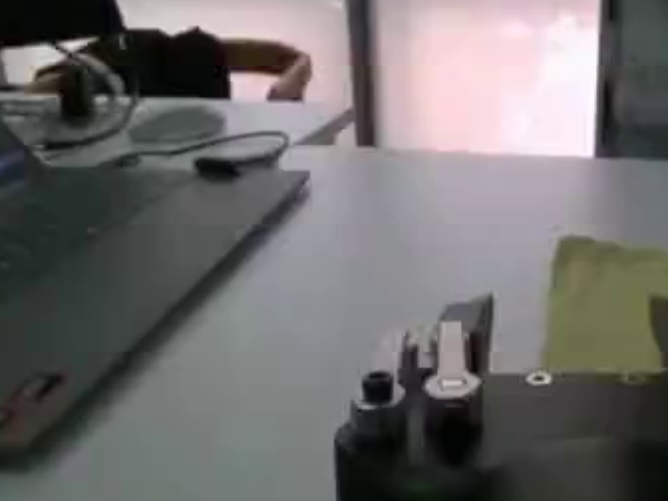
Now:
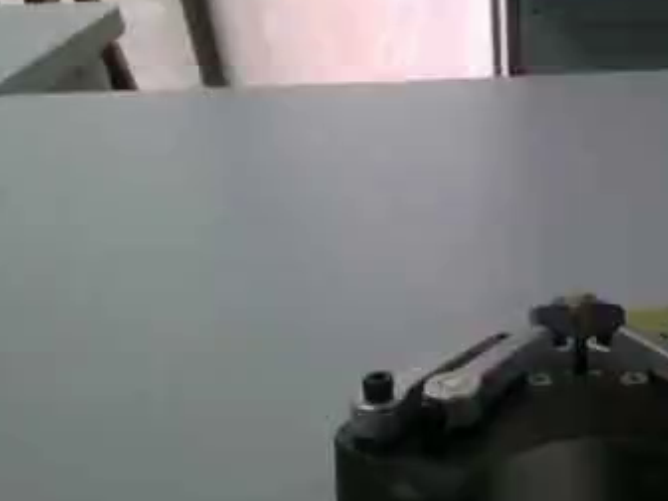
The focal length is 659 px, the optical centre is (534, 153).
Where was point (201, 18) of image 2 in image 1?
[367, 130]
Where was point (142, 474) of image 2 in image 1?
[410, 268]
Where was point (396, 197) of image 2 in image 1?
[517, 201]
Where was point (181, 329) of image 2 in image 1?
[417, 234]
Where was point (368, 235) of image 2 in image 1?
[502, 213]
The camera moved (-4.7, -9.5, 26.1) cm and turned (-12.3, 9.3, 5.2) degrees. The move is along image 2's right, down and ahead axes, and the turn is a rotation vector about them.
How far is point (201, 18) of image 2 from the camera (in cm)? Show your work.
Match in image 1: (367, 130)
Lens distortion: small
With the camera's turn undone = (367, 130) rotated by (12.3, -9.3, -5.2) degrees = (232, 1)
Parallax in x = 232 - 201 = 31 px
Pixels from centre = 232 - 534 = -302 px
Depth = (focal length * move right - pixels from centre * move ahead) / parallax = (659 * (-4.7) - (-302) * 26.1) / 31 = (-3097.3 - (-7882.2)) / 31 = 4784.9 / 31 = 154.4 cm
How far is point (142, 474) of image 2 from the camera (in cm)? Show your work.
Match in image 1: (410, 268)
Lens distortion: small
With the camera's turn undone = (410, 268) rotated by (12.3, -9.3, -5.2) degrees = (302, 143)
Parallax in y = 143 - 474 = -331 px
Pixels from centre = 143 - 153 = -10 px
Depth = (focal length * move down - pixels from centre * move ahead) / parallax = (659 * (-9.5) - (-10) * 26.1) / (-331) = (-6260.5 - (-261)) / (-331) = -5999.5 / (-331) = 18.1 cm
